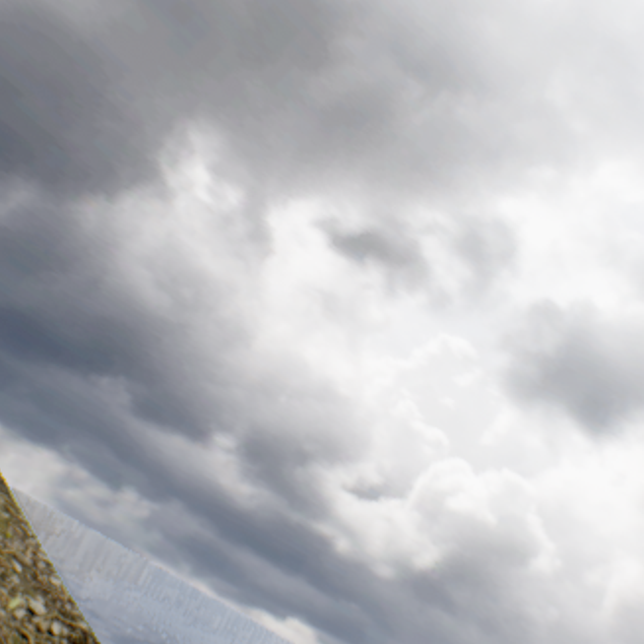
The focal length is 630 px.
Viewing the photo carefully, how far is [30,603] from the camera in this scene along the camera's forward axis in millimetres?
43131

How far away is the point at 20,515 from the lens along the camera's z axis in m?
49.7

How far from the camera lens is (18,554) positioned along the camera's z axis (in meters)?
45.9

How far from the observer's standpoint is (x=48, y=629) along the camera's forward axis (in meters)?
42.6

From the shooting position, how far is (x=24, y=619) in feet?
138

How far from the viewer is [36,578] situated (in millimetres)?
45371

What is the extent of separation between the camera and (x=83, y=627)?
1751 inches
